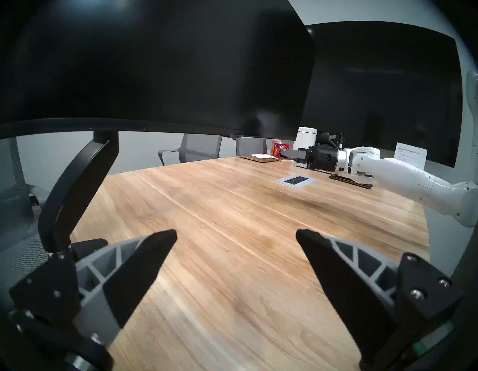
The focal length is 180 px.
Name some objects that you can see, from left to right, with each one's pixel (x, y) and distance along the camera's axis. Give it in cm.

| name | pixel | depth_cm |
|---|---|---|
| gray mesh office chair | [193, 147] | 180.5 |
| gray mesh office chair | [246, 146] | 154.6 |
| white cylindrical container | [306, 137] | 137.5 |
| white paper sign | [416, 156] | 101.0 |

